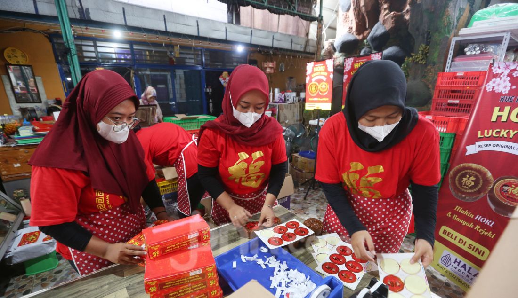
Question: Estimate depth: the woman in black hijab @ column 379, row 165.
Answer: 1.016 metres

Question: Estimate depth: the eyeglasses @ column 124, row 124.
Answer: 1.013 metres

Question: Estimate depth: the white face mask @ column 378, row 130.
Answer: 0.956 metres

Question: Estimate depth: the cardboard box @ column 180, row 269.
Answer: 0.758 metres

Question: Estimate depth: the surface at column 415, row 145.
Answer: 0.970 metres

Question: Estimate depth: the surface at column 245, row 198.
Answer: 1.331 metres

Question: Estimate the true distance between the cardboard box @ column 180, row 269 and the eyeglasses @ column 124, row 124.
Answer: 0.578 metres

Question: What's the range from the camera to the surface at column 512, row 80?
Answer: 1.390 metres

